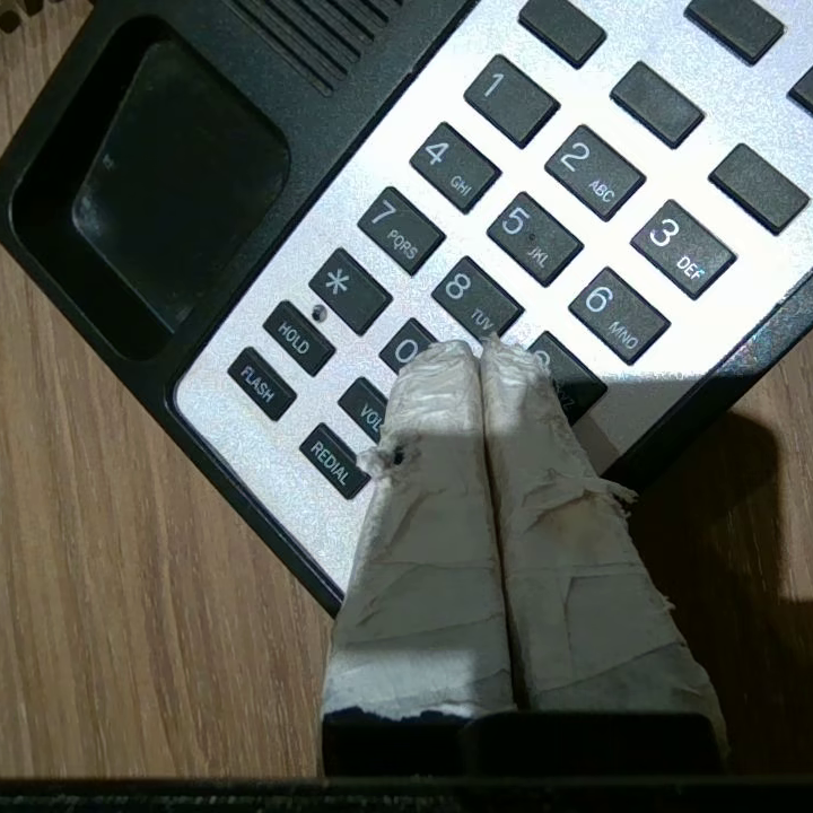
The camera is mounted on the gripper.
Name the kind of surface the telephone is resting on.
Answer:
A wood-grain surface
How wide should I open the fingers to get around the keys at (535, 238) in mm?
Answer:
Roughly 10 millimetres.
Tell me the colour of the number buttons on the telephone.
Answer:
The number buttons are black.
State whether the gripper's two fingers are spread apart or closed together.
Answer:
The gripper's two fingers are closed together.
